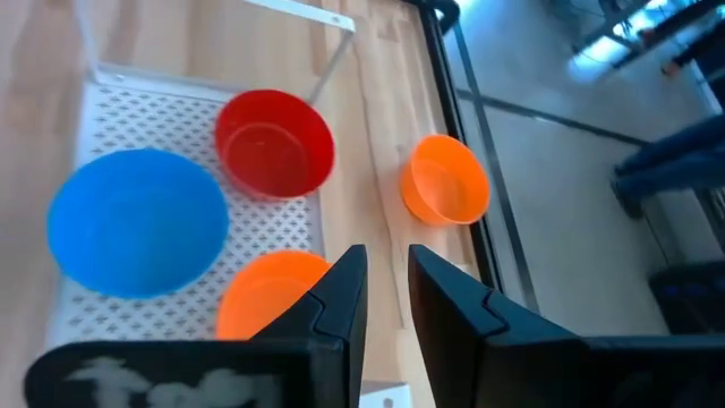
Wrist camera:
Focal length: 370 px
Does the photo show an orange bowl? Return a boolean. true
